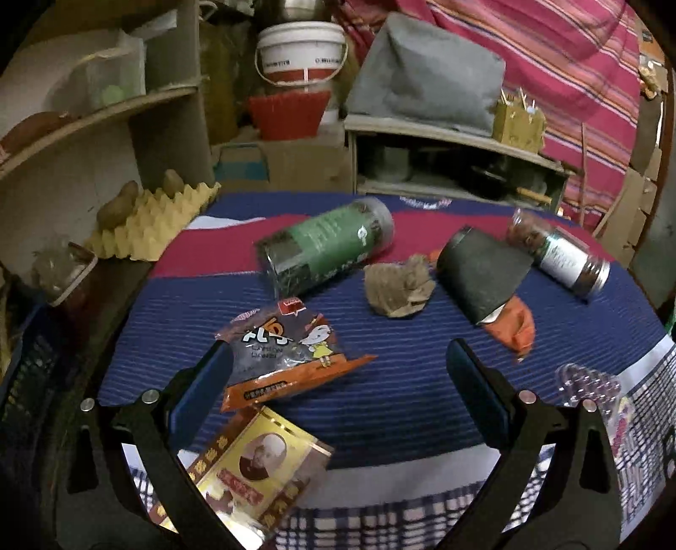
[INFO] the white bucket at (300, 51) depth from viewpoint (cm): 58.0
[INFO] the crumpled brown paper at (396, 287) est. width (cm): 4.4
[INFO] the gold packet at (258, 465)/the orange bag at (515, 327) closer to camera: gold packet
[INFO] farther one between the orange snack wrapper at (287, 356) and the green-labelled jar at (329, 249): green-labelled jar
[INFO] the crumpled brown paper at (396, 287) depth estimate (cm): 19.8
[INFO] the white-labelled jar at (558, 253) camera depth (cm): 22.0
